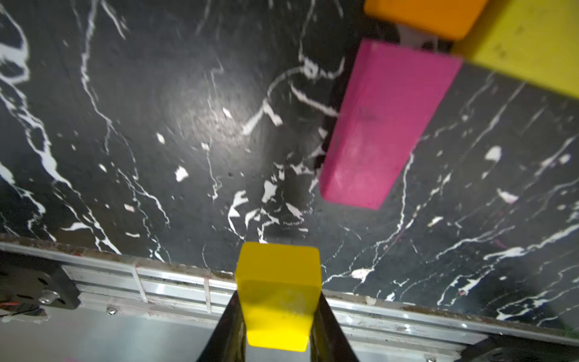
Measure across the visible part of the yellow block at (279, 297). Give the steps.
Actual span ≈ 2.8 cm
Edges: (238, 294), (318, 300)
Span in the image = √((318 - 238)² + (300 - 294)²) = 80 px
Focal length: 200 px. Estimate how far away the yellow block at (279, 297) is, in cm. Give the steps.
Distance = focal length · actual span / span in the image = 200 · 2.8 / 80 = 7.0 cm
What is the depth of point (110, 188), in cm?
12.2
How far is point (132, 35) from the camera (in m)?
0.077
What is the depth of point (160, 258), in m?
0.161
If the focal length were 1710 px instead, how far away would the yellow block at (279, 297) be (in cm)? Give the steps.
Distance = focal length · actual span / span in the image = 1710 · 2.8 / 80 = 59.9 cm
